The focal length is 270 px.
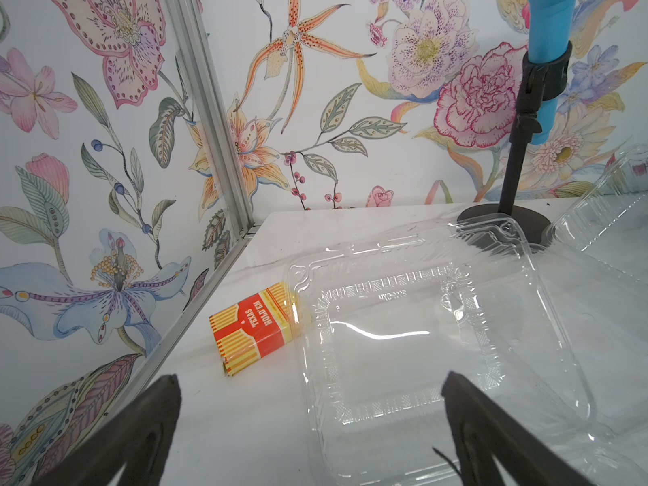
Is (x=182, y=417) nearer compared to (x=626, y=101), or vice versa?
(x=182, y=417)

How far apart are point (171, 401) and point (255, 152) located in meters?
0.464

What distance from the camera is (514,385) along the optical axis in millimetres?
216

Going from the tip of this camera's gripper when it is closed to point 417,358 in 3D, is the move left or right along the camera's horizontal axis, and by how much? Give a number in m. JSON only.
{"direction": "right", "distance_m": 0.085}

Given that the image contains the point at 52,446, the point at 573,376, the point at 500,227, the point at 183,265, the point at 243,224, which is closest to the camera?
the point at 573,376

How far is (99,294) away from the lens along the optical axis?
0.933 ft

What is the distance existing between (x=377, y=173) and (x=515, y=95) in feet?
0.713

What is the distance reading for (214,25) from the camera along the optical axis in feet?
1.340

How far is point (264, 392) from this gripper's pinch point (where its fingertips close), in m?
0.161

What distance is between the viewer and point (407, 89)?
1.361 feet

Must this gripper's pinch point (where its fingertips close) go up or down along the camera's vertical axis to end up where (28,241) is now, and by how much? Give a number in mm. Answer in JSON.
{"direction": "up", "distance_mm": 49}

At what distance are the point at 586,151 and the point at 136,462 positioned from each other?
59.4 centimetres

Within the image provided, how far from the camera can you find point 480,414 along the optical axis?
7.9 centimetres

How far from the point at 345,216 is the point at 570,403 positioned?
1.157 ft

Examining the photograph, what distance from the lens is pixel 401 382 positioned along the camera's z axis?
22.8cm

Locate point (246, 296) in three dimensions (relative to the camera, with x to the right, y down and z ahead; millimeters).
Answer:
(-100, 63, 343)

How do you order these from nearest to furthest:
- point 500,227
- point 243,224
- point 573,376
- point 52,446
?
point 573,376 → point 52,446 → point 500,227 → point 243,224

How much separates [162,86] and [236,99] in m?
0.118

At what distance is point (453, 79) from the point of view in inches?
15.78

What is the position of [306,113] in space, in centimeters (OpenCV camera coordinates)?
(-3.0, -20.3, 45.2)

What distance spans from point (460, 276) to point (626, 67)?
348 millimetres

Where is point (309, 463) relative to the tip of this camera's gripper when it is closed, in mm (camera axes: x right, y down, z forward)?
(-7, 92, 91)

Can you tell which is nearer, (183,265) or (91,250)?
(91,250)

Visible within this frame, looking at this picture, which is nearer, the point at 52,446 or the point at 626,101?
the point at 52,446

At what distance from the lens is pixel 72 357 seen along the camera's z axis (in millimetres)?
259

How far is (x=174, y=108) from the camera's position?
392 millimetres

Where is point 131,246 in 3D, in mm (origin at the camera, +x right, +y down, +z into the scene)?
(-236, 3, 323)
